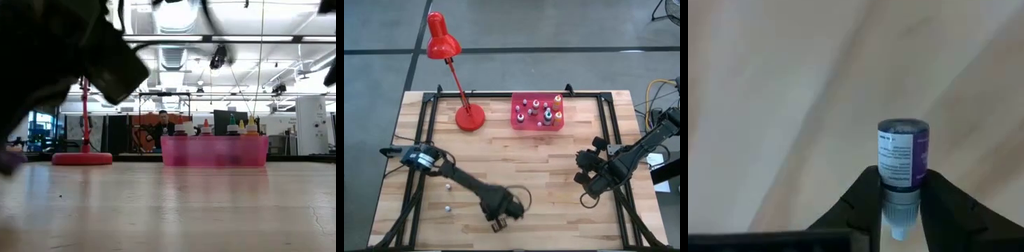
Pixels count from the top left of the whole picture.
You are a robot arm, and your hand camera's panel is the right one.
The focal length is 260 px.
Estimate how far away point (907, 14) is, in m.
0.091
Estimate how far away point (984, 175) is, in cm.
15.0
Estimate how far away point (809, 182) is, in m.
0.147
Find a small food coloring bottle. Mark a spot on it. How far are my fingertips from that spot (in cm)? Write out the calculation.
Where the fingertips would meet: pixel (904, 179), depth ≈ 11.0 cm
Small food coloring bottle: pixel (902, 157), depth ≈ 8.7 cm
Ahead = object depth - fingertip depth = 8.7 - 11.0 = -2.3 cm
Right of the fingertips ≈ -0.3 cm
Down from the fingertips ≈ -1.1 cm
Distance = √(ahead² + right² + down²) = √((-2.3)² + (-0.3)² + (-1.1)²) = 2.6 cm
